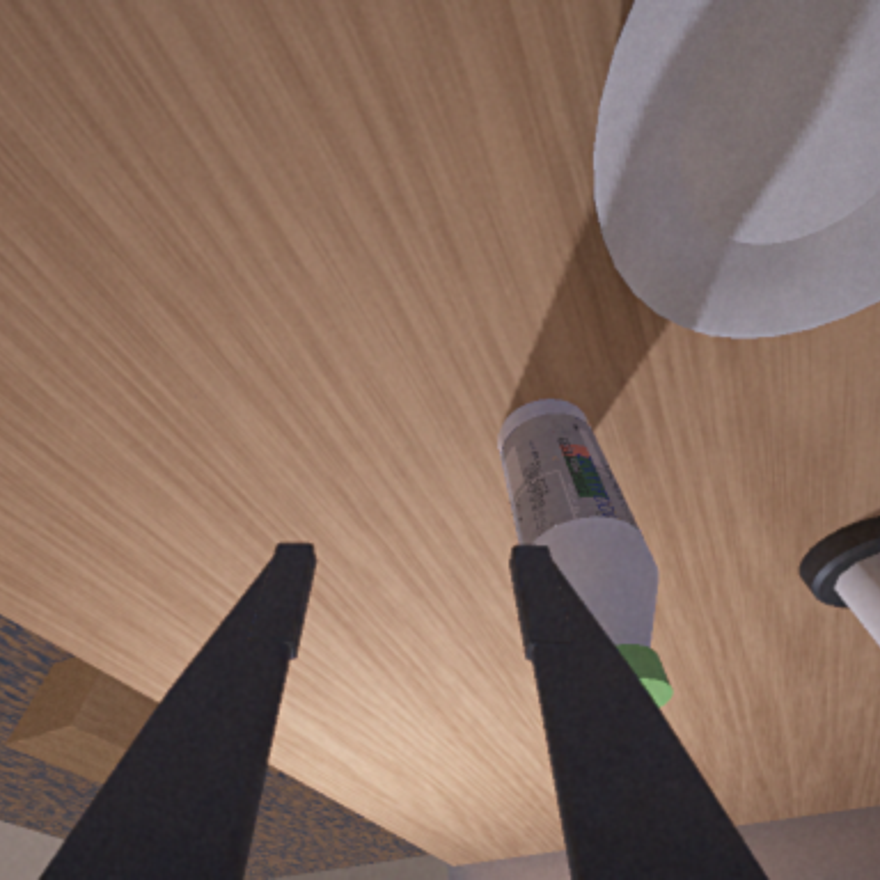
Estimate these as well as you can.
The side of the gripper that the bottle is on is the right.
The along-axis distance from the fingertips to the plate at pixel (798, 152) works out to seventeen centimetres.
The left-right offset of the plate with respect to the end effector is sixteen centimetres to the right.
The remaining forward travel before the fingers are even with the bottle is seven centimetres.
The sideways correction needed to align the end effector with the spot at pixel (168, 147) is eleven centimetres to the left.
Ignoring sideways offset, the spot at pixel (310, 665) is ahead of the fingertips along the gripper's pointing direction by seventeen centimetres.
